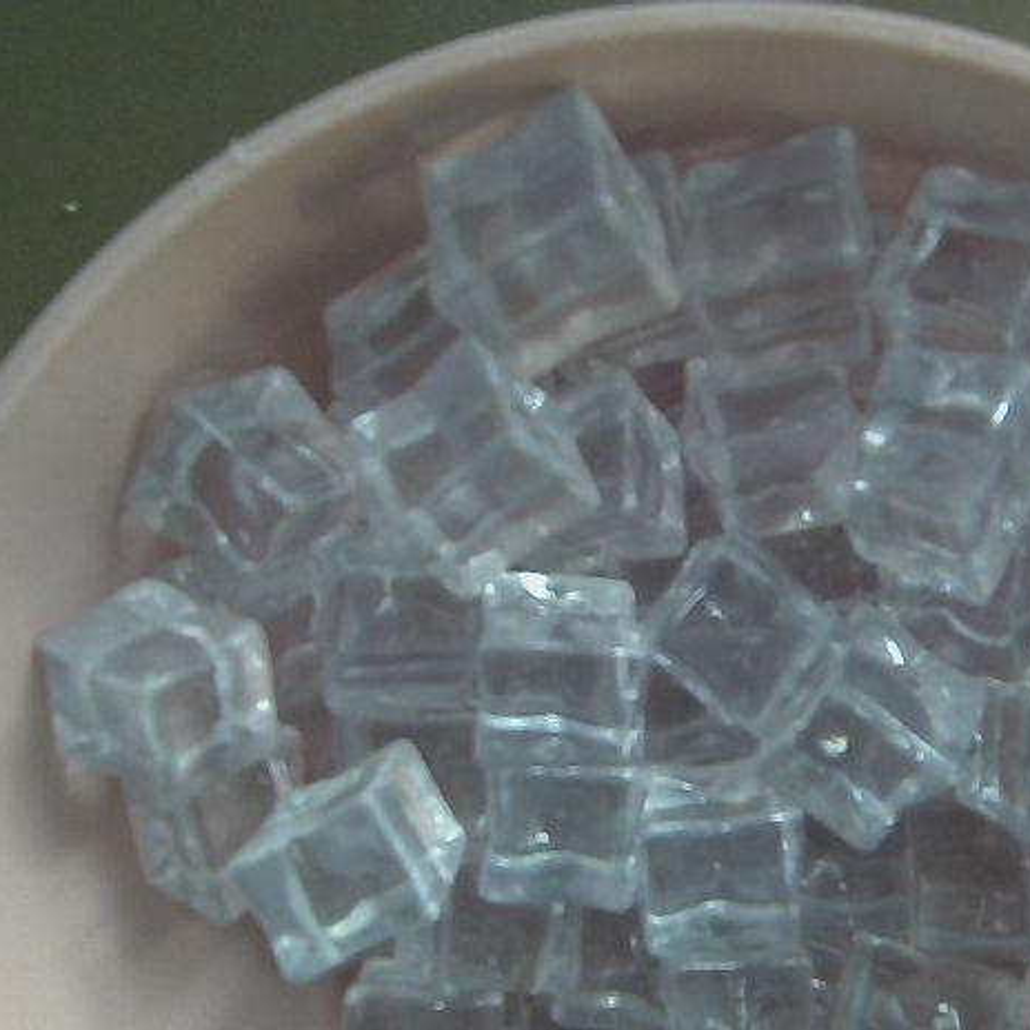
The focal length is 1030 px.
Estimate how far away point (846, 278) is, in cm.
13.1
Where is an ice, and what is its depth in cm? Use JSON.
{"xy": [551, 260], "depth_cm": 12.2}
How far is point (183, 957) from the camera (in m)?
0.164
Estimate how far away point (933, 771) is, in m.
0.147
